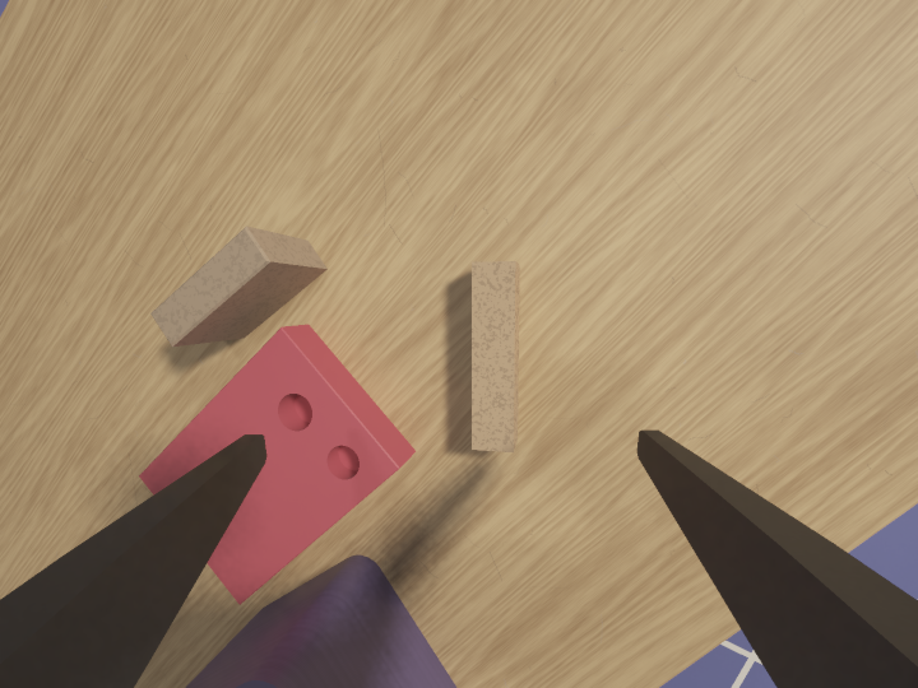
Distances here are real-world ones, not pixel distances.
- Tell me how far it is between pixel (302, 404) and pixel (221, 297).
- 5.7 centimetres.
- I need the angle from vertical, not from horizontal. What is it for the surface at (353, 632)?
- 0°.
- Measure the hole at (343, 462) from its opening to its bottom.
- 1.0 centimetres.
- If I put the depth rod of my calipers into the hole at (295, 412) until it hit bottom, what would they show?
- 1.2 centimetres.
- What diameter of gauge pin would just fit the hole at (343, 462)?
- 1.4 centimetres.
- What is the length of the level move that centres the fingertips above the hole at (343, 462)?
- 6.3 centimetres.
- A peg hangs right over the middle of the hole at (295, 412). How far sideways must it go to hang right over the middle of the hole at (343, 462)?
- 2.8 centimetres.
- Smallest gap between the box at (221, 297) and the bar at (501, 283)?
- 6.6 centimetres.
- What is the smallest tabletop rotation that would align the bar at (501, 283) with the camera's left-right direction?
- 90°.
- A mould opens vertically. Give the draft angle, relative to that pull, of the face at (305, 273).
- 0°.
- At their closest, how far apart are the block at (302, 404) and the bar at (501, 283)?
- 2.9 centimetres.
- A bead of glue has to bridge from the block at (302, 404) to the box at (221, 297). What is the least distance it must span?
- 1.3 centimetres.
